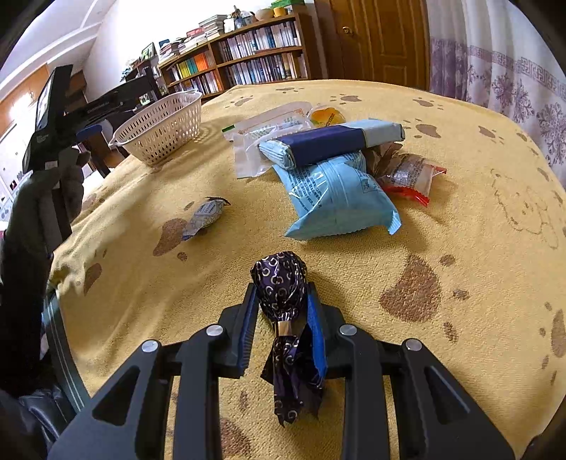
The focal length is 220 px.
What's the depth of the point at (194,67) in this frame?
1539 mm
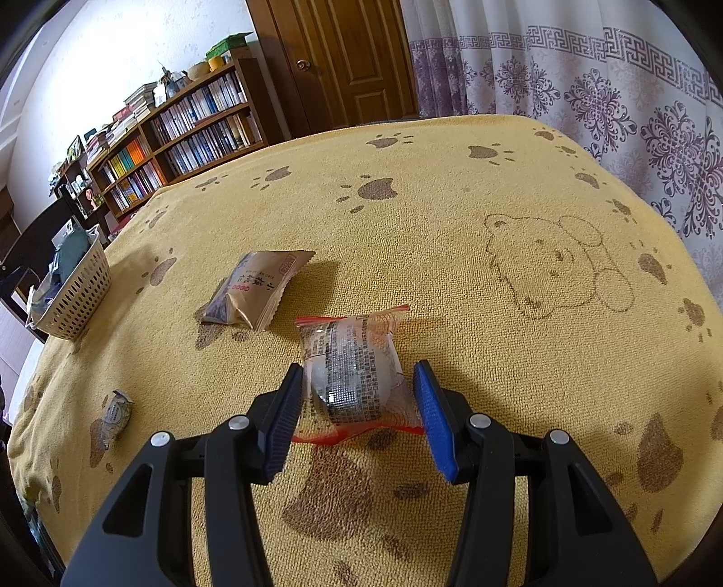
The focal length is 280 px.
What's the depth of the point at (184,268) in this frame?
239 mm
